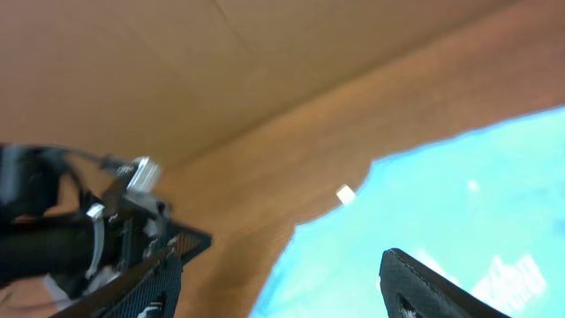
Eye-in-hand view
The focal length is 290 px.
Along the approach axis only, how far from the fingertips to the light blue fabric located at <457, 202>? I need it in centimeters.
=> 30.5
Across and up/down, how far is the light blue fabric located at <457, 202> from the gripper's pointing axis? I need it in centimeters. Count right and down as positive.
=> (27.6, 17.7)
